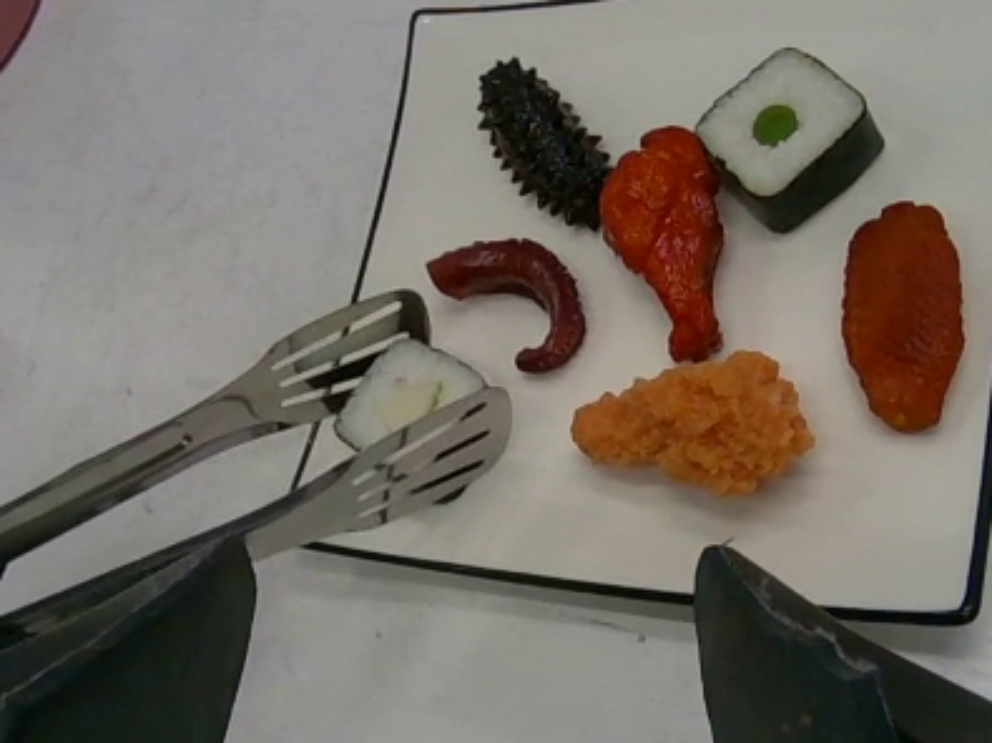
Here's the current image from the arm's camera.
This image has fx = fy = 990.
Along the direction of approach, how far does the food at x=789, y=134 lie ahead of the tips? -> About 17.6 cm along the axis.
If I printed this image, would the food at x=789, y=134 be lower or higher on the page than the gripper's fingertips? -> The food at x=789, y=134 is higher in the image.
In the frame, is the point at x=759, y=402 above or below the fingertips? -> In the frame, the point at x=759, y=402 is above the fingertips.
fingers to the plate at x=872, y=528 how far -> 15.1 cm.
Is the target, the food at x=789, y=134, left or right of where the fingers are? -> I'd say right.
